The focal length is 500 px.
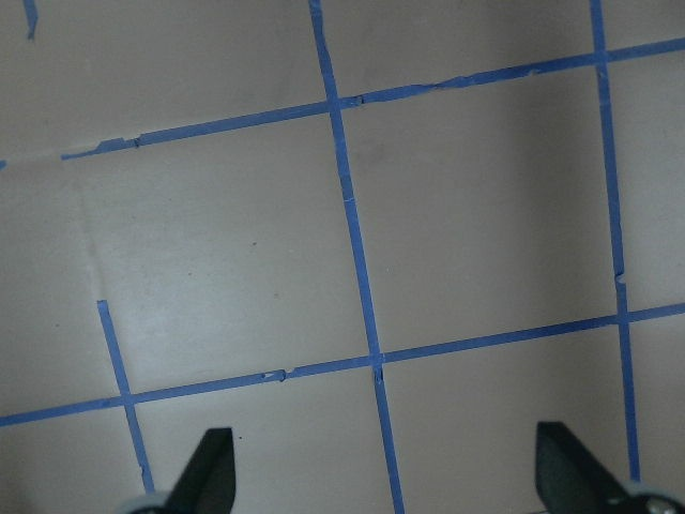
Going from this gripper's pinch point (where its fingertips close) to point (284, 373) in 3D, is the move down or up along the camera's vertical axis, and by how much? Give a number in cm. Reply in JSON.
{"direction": "down", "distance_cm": 5.5}

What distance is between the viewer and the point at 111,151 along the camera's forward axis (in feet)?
1.476

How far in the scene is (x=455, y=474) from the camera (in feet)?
1.651

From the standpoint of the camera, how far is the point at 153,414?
49.1 cm

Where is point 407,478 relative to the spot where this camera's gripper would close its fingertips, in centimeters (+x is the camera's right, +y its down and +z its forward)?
(5.1, 16.6, 34.3)

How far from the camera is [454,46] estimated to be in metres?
0.435

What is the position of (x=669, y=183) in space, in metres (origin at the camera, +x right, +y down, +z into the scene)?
(0.298, -0.067, 0.455)

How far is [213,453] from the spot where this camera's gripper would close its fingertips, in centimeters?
5.6

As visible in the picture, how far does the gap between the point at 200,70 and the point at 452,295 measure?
1.004ft

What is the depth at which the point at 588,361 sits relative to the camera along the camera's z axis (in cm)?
48.3

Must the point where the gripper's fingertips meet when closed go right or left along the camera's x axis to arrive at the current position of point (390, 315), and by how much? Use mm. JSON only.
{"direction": "right", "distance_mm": 32}

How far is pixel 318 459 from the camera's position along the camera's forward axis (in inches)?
19.68

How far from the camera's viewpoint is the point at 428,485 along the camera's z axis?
0.505 meters

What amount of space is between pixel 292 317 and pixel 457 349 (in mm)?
162

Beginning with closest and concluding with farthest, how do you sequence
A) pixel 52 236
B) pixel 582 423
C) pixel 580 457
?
pixel 580 457 → pixel 52 236 → pixel 582 423

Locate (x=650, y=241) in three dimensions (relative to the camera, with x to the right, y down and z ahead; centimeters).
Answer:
(28.5, -1.5, 46.4)

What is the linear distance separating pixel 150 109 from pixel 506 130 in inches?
12.57

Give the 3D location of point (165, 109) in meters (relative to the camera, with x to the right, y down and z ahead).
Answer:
(-0.160, -0.131, 0.444)

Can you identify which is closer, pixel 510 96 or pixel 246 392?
pixel 510 96

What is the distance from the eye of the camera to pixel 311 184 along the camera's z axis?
455mm

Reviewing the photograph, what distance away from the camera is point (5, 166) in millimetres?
452

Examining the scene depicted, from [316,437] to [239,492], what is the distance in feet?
0.325

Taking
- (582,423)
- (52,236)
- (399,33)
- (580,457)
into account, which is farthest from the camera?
(582,423)

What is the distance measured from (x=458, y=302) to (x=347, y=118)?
0.200m

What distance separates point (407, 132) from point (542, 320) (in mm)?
220

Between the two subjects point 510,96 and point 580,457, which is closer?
point 580,457

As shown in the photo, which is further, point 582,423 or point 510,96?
point 582,423
